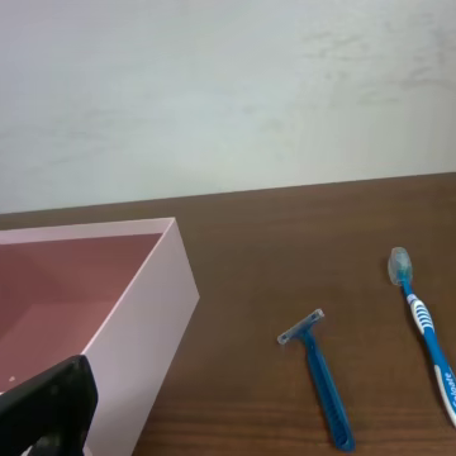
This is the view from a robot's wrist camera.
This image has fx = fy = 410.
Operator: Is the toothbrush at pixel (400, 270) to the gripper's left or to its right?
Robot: Right
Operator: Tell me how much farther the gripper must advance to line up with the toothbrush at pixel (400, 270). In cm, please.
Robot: 26.2 centimetres
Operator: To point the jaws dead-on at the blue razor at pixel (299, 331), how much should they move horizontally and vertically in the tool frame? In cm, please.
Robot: Right by 0.5 centimetres, then down by 15.3 centimetres
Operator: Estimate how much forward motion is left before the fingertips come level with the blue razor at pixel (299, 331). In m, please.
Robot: 0.207 metres
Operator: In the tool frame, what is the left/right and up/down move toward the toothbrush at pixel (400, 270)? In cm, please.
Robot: Right by 10.1 centimetres, then down by 12.6 centimetres
